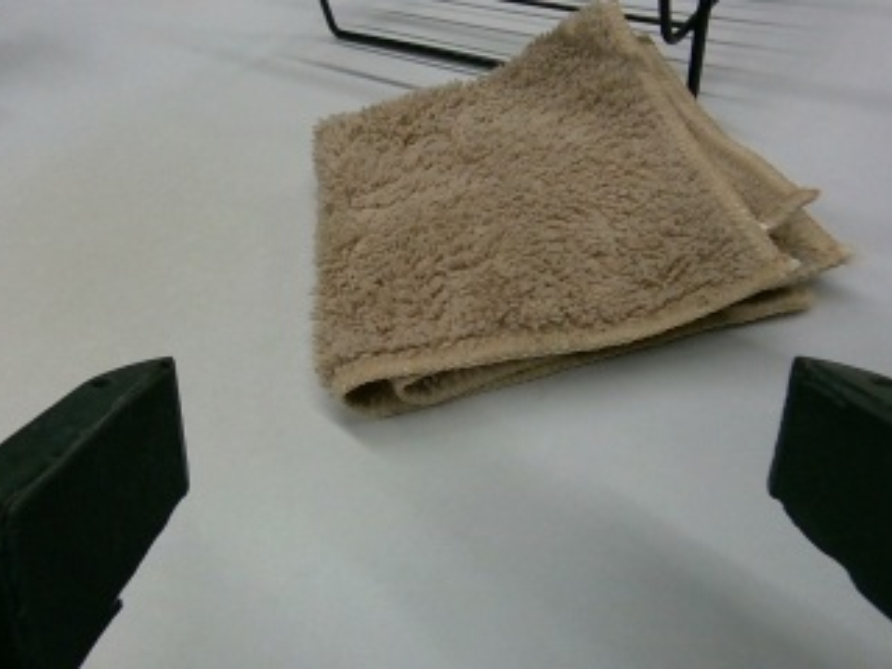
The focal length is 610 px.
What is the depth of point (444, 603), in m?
0.133
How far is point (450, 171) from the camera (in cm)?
20.3
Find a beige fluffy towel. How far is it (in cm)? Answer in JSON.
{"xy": [558, 229], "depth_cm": 17.3}
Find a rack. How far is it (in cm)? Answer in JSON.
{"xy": [466, 59], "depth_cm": 28.0}
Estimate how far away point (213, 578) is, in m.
0.148
